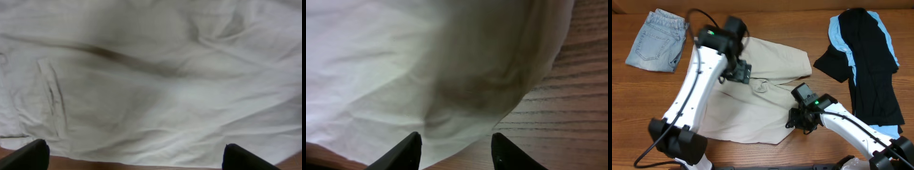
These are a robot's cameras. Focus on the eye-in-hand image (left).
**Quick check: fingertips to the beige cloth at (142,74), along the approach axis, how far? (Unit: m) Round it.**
Estimated 0.19 m.

